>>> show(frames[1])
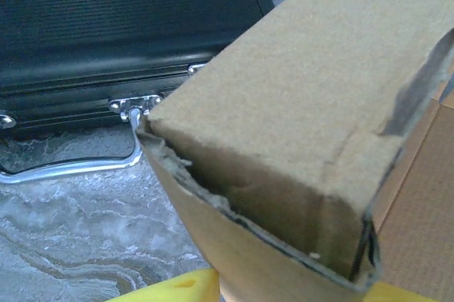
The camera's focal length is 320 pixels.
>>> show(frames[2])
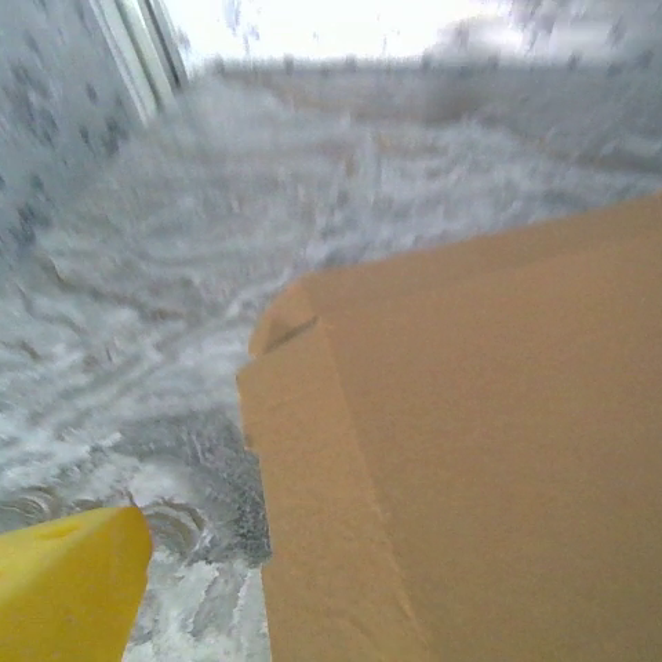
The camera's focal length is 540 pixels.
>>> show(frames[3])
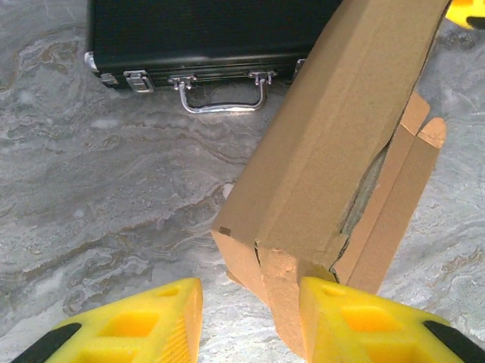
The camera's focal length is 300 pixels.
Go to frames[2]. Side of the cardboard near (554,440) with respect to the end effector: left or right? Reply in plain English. The side of the gripper that the cardboard near (554,440) is on is the right.
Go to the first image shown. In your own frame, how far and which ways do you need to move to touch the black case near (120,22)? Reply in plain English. The arm brings its fingertips to the black case near (120,22) by translating the gripper 9.2cm to the left, 6.9cm up and 15.0cm forward.
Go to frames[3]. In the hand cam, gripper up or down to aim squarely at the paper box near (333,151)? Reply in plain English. In the gripper's camera frame, the direction toward the paper box near (333,151) is up.
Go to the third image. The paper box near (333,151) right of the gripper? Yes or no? Yes.
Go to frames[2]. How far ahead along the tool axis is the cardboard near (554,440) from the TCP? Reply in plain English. Counting only the direction the gripper points, the cardboard near (554,440) is ahead of the jaw tips by 7.3cm.
